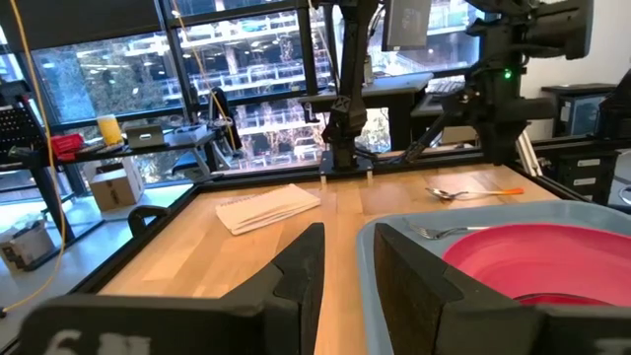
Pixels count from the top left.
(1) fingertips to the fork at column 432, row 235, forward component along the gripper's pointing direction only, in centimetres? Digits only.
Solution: 32.9
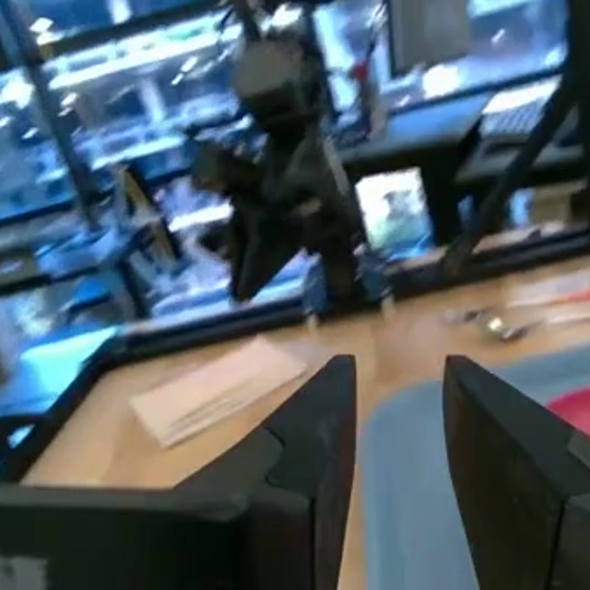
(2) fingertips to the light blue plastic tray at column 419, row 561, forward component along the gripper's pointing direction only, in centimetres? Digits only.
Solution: 20.4
